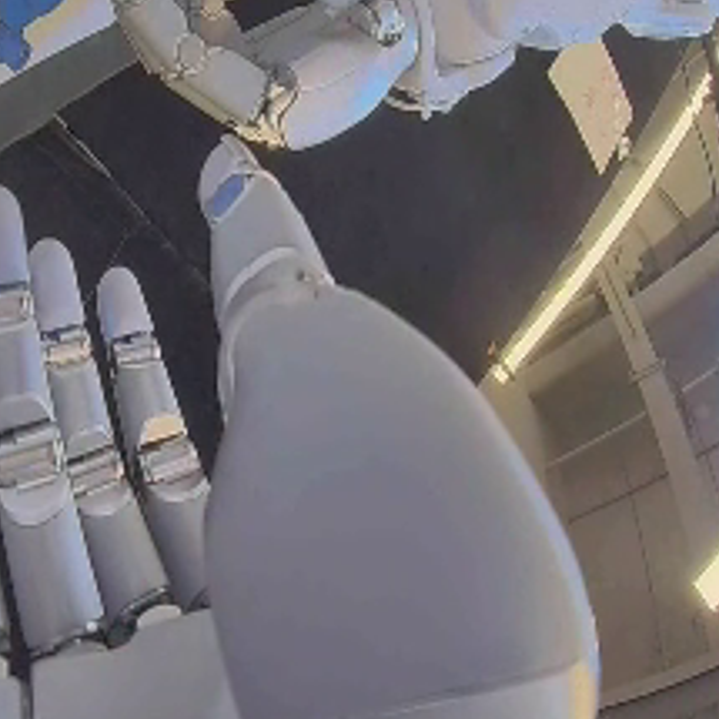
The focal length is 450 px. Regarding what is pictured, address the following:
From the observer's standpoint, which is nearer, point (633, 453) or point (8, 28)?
point (8, 28)

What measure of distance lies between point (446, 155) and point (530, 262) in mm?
338

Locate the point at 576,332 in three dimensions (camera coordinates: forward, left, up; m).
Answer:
(2.946, -1.489, 0.133)

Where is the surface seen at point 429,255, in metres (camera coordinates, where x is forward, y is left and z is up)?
(1.090, -0.174, 0.199)

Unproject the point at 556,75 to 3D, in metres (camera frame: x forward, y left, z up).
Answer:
(1.021, -0.522, 0.560)

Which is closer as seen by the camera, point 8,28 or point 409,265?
point 8,28

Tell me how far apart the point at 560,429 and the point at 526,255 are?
211.8cm

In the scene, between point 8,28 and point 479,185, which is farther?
point 479,185

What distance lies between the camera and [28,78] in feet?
0.78

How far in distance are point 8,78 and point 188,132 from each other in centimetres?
67.5

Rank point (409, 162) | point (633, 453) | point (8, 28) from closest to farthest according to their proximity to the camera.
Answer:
point (8, 28)
point (409, 162)
point (633, 453)

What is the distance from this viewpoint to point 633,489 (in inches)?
104.68

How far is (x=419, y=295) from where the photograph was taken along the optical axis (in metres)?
1.12

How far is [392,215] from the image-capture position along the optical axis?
3.392ft

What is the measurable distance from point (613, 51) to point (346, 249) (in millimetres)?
879

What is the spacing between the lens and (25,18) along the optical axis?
6.35 inches

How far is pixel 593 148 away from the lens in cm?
112.6

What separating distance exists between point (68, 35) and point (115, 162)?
61.2cm

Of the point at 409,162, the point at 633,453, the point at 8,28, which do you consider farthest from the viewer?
the point at 633,453

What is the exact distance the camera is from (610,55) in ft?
3.46

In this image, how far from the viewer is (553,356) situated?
3.04 meters

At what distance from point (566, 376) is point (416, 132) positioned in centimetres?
241.9

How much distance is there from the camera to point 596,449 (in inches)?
111.58
